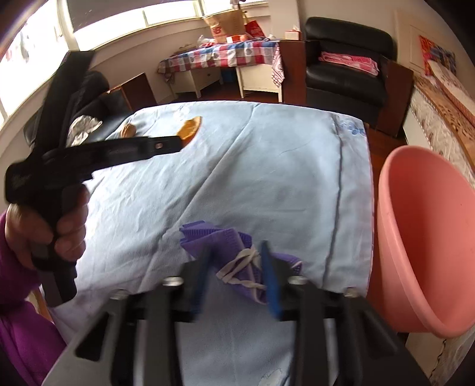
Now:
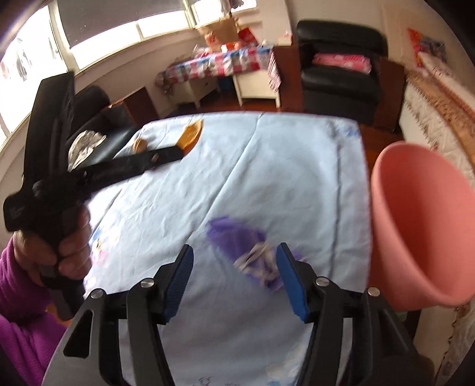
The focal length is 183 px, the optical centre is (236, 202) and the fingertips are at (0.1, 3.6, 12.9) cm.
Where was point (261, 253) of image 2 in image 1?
[248, 261]
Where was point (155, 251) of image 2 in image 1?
[126, 247]
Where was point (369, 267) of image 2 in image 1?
[368, 289]
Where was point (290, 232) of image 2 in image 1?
[278, 238]
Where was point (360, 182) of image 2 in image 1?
[364, 186]
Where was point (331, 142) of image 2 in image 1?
[333, 139]
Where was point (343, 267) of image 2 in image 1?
[338, 286]
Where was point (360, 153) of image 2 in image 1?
[365, 153]
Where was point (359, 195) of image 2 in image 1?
[361, 202]
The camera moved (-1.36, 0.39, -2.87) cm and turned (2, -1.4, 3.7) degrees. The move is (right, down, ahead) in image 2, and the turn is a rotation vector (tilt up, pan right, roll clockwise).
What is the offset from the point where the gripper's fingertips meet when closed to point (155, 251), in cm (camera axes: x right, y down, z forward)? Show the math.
In image 1: (126, 247)
Lens distortion: too large to triangulate
Depth by eye ≈ 19.8 cm
Right of the camera ≈ -9.7 cm
Down from the camera ≈ 5.9 cm
Offset = (right, down, depth) − fingertips = (-9.7, 5.9, 19.8) − (0.1, 3.6, 12.9) = (-9.8, 2.3, 6.9) cm
Would the fingertips close on that exact spot? no
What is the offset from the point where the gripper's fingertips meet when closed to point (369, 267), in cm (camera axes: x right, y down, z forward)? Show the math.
In image 1: (368, 289)
Lens distortion: too large to triangulate
Depth by eye ≈ 12.3 cm
Right of the camera ≈ 11.9 cm
Down from the camera ≈ 5.8 cm
Offset = (right, down, depth) − fingertips = (11.9, 5.8, 12.3) − (0.1, 3.6, 12.9) = (11.8, 2.2, -0.6) cm
Would the fingertips close on that exact spot? no
